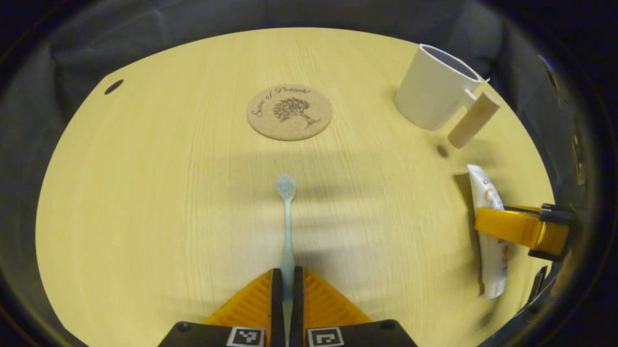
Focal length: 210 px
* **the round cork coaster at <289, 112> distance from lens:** 207 mm
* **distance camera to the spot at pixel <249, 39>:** 310 mm
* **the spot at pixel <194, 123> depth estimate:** 200 mm
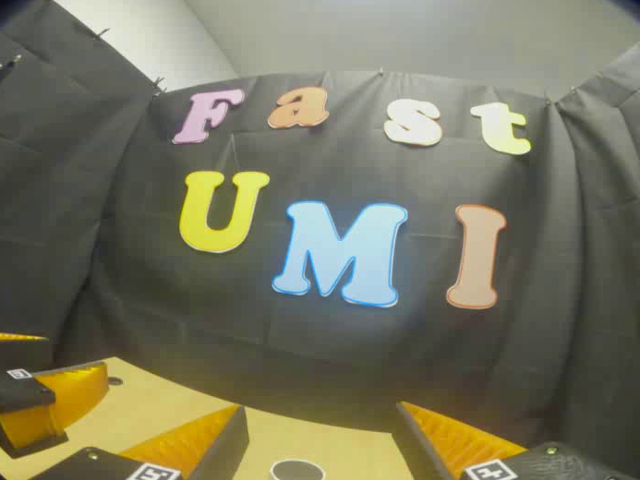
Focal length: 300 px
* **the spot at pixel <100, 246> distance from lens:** 1037 mm
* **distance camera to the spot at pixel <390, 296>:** 747 mm
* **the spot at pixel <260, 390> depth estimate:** 730 mm
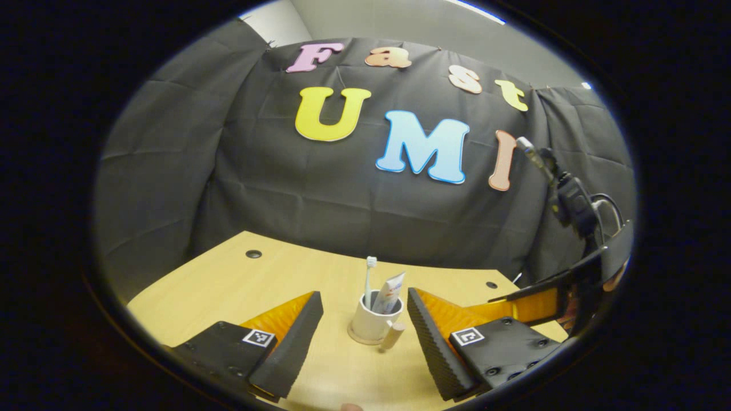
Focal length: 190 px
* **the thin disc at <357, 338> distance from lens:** 308 mm
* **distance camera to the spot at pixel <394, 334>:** 258 mm
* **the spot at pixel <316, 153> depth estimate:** 777 mm
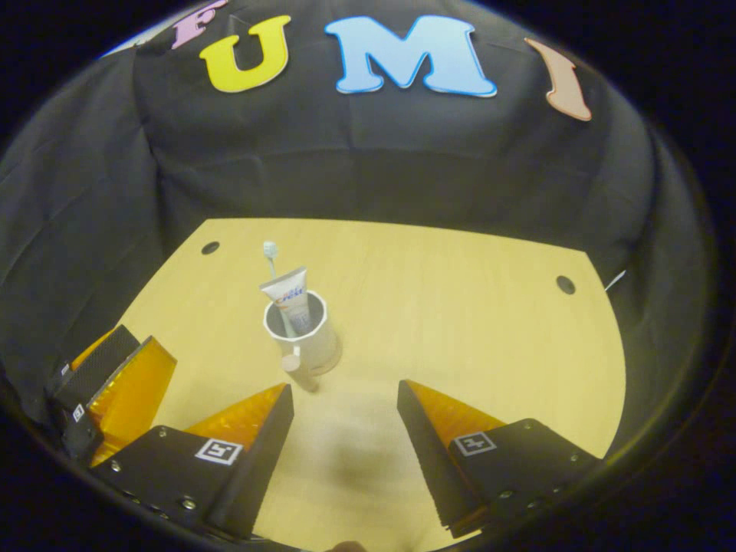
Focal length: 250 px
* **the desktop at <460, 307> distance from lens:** 393 mm
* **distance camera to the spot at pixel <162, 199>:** 741 mm
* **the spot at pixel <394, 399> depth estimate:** 293 mm
